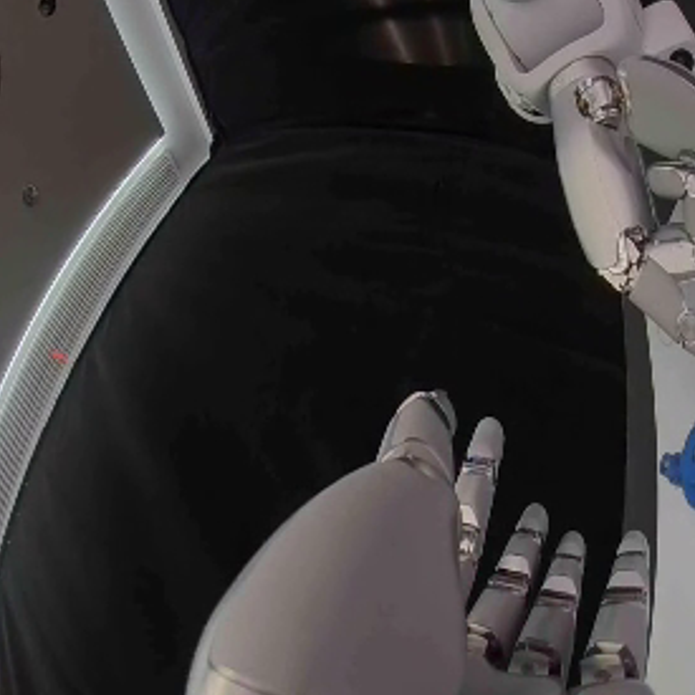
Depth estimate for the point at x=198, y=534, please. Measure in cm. roughly 56.9 centimetres
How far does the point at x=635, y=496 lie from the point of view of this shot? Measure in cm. roughly 23.0 centimetres
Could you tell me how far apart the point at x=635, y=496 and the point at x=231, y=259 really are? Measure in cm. roughly 105.6 centimetres
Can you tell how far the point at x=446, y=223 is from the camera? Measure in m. roughly 0.843 metres
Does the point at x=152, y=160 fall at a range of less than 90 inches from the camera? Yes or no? yes
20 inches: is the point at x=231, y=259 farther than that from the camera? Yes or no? yes
